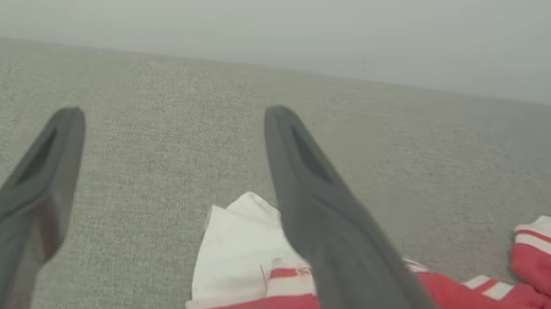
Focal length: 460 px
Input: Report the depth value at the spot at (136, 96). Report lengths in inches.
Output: ~13.7 in.
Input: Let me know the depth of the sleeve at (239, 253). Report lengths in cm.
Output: ~21.3 cm.
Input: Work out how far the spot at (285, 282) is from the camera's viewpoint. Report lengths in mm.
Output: ~193 mm.
